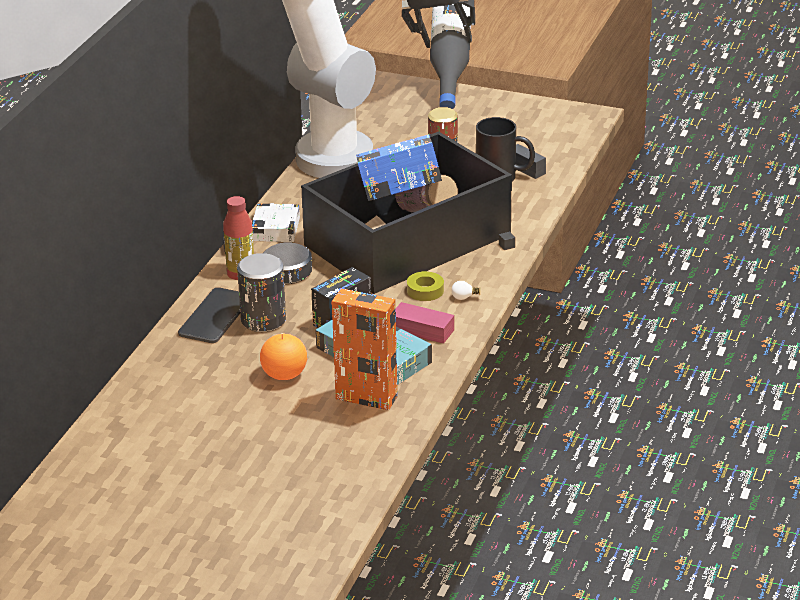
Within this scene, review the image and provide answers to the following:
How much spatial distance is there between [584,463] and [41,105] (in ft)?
4.71

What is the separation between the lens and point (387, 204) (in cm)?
362.7

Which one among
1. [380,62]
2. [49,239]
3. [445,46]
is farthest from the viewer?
[380,62]

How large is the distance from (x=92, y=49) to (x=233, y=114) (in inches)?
24.47

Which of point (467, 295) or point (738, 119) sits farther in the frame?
point (738, 119)

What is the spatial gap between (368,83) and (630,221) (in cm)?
132.9

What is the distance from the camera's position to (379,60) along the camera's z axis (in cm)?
444.7

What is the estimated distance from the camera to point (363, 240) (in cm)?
338.5

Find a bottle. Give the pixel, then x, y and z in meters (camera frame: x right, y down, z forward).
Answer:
(237, 235), at (-0.270, -0.107, 3.414)

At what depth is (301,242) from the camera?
3561 millimetres

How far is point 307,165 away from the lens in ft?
12.28

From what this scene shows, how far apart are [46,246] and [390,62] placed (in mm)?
1348

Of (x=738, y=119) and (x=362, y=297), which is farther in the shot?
(x=738, y=119)

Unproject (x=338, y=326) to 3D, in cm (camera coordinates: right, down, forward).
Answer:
(-9.3, 4.0, 309.3)

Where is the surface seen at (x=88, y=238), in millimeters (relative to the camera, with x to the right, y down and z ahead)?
(-519, -103, 3419)

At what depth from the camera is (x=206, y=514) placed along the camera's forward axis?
2944mm

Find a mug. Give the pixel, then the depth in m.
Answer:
(501, 144), 3.667 m

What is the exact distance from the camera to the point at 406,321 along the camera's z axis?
330.5cm

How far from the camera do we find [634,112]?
5.00 meters
